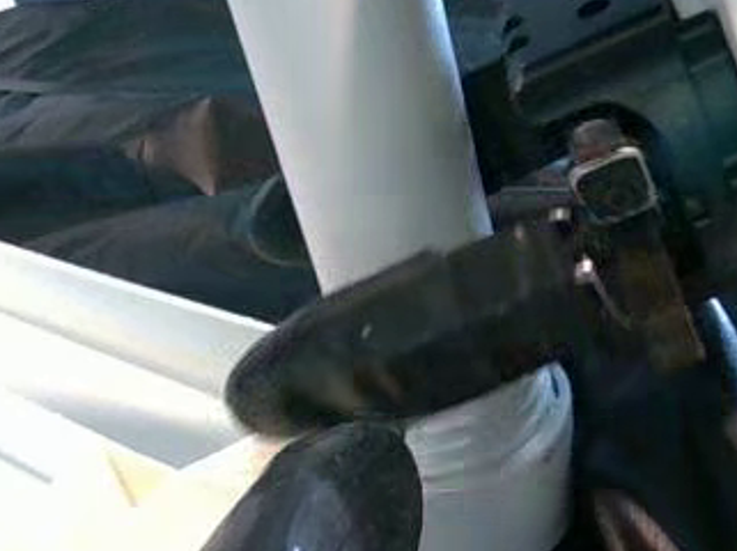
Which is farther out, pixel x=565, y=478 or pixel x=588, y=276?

pixel x=565, y=478

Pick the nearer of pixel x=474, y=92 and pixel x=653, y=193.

pixel x=653, y=193

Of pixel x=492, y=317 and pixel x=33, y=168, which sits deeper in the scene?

pixel x=33, y=168

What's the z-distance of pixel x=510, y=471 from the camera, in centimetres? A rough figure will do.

19

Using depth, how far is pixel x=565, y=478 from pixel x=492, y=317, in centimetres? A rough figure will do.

7

